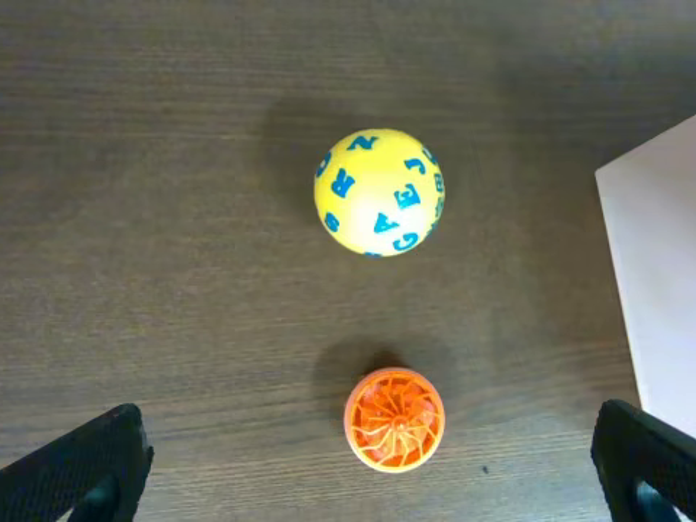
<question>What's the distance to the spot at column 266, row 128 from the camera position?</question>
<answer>The camera is 28.3 centimetres from the spot at column 266, row 128.</answer>
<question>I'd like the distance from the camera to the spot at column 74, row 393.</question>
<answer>It's roughly 25.4 centimetres from the lens.</answer>
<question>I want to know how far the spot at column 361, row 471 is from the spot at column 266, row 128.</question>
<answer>Around 20.4 centimetres, point to point.</answer>
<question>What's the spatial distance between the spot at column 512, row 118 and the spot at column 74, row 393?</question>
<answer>The distance is about 29.9 centimetres.</answer>
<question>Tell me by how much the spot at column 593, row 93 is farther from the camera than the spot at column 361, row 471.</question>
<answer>by 4.5 centimetres</answer>
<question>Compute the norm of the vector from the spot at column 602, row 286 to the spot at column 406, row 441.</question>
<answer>The distance is about 15.7 centimetres.</answer>
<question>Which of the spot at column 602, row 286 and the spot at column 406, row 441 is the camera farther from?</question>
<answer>That's the spot at column 602, row 286.</answer>
